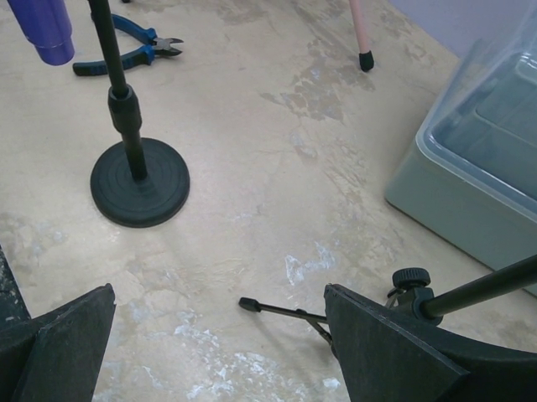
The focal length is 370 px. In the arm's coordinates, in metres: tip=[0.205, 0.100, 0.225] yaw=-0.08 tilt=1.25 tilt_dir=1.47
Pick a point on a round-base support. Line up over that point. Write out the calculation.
Round-base support: pixel (138, 204)
Where the gripper would land: (203, 360)
Error right in the picture ≈ -0.074 m
Error up in the picture ≈ 0.154 m
Picture right, in the arm's axes = (cos(yaw), sin(yaw)) = (cos(-0.08), sin(-0.08)) = (0.997, -0.080)
Picture up, in the arm's axes = (-sin(yaw), cos(yaw)) = (0.080, 0.997)
Move = error right × picture right + error up × picture up = -0.074 × (0.997, -0.080) + 0.154 × (0.080, 0.997) = (-0.061, 0.159) m
Goal = tip + move = (0.205, 0.100) + (-0.061, 0.159) = (0.144, 0.259) m
Distance to move = √((-0.061)² + 0.159²) = 0.170 m
Already lined up (within 0.02 m)? 0.170 ≥ 0.02, so no
